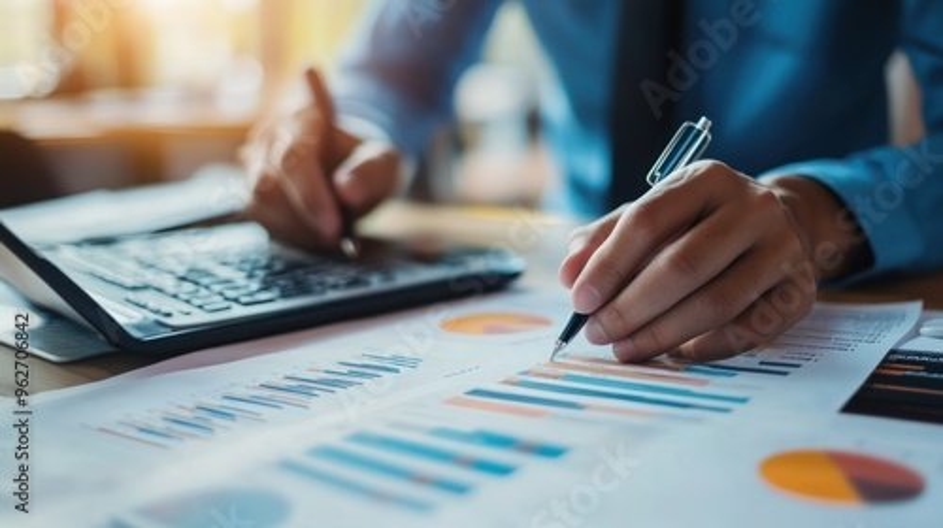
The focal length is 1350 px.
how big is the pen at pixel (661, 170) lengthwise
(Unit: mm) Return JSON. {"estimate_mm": 135}
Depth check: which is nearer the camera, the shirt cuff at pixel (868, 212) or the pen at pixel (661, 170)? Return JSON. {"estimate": "pen"}
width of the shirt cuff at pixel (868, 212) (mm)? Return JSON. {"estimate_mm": 70}
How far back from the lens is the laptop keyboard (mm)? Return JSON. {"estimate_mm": 732}
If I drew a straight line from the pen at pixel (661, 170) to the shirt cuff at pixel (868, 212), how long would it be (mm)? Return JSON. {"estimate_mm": 185}
